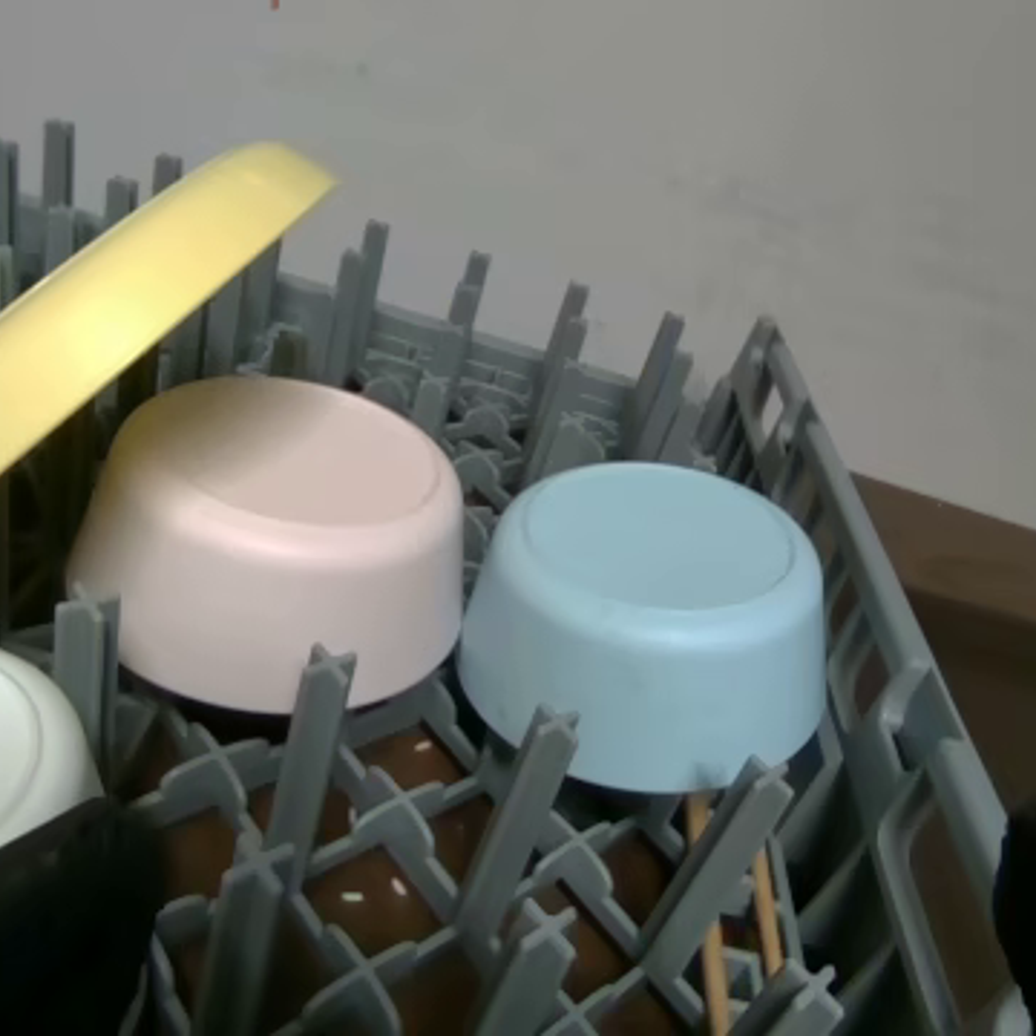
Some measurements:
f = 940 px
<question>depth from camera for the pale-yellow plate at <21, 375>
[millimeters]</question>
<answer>182 mm</answer>
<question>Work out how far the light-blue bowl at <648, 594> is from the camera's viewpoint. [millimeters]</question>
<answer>251 mm</answer>
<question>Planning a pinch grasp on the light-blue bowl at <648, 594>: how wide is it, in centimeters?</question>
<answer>10.2 cm</answer>
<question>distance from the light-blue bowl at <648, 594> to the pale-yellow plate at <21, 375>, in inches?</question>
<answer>6.1 in</answer>
